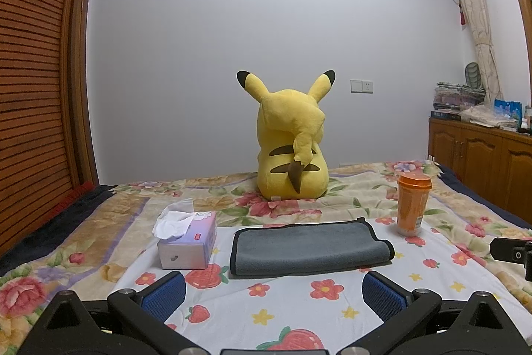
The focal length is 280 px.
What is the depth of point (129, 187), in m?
0.969
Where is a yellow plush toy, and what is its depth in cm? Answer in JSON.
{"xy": [292, 166], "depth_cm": 80.3}
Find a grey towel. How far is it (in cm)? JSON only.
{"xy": [350, 245], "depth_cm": 52.6}
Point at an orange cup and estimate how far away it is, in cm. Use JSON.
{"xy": [413, 186], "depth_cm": 52.8}
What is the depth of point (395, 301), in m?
0.099
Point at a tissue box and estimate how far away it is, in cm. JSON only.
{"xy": [190, 252], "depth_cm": 47.0}
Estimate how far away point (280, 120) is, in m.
0.782
